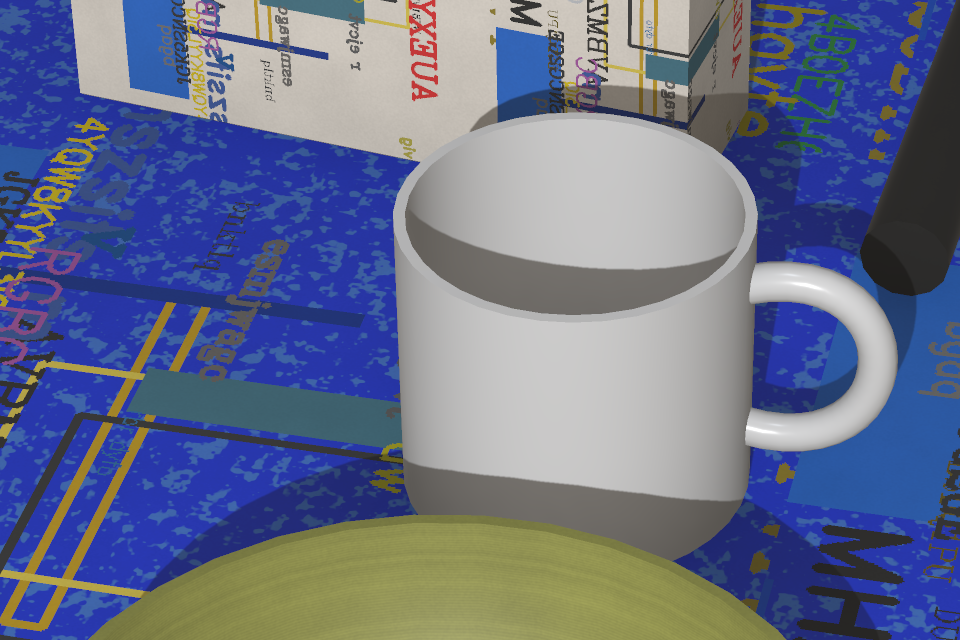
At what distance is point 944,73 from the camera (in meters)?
1.07

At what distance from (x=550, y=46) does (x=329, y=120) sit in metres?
0.08

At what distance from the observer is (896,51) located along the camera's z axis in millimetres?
1121

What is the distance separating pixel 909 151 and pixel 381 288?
15.3cm

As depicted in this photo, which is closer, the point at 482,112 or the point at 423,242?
the point at 423,242

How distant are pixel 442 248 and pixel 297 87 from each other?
141 millimetres

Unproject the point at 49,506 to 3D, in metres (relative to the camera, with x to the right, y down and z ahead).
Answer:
(-0.111, 0.048, 0.954)

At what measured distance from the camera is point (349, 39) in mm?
1060

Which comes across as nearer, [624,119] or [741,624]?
[741,624]

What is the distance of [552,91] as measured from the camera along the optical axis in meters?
1.04

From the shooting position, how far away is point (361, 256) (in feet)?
3.41

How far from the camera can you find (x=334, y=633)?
85.8cm

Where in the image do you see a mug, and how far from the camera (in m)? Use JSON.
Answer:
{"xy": [607, 385], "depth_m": 0.891}

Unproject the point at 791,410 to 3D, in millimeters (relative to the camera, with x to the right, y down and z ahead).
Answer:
(83, 24, 981)

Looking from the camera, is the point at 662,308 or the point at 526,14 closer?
the point at 662,308

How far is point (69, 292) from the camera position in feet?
3.38

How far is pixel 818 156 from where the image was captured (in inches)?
42.37

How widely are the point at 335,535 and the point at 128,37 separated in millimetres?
283
